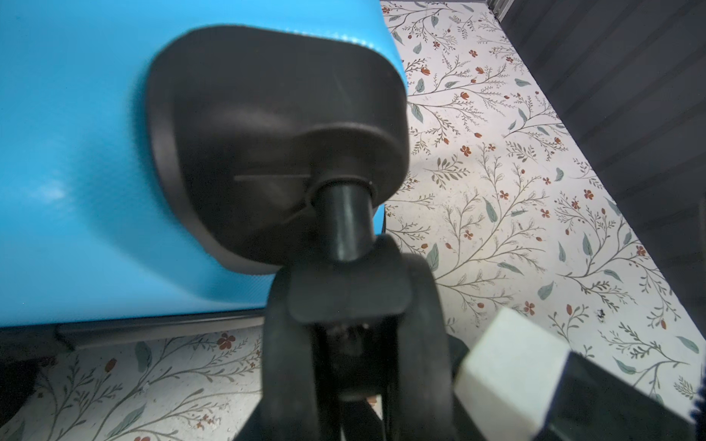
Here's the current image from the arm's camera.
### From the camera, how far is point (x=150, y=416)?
Depth: 21.1 cm.

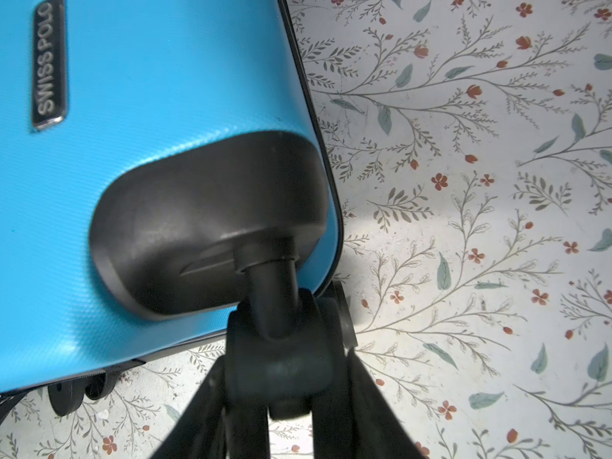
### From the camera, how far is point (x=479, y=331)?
Depth: 26.2 cm.

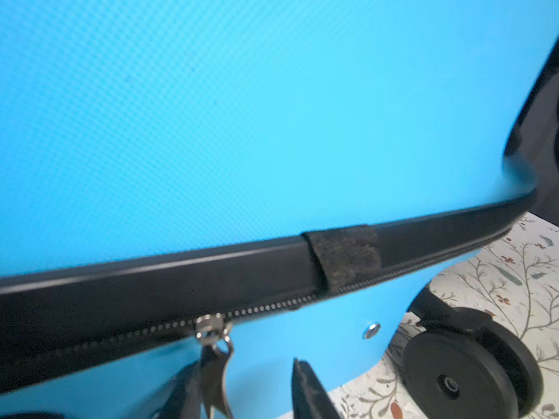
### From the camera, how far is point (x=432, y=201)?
Depth: 11.1 cm.

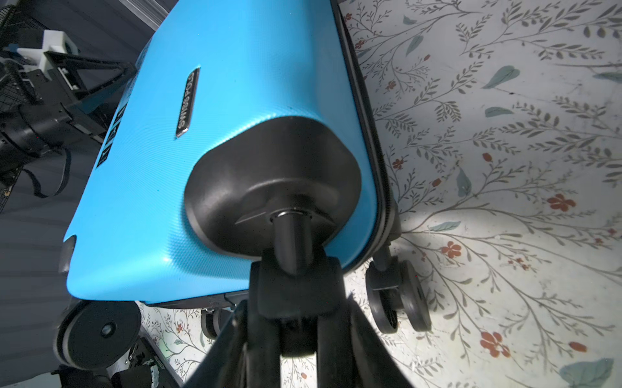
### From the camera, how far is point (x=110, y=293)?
Depth: 14.0 cm.

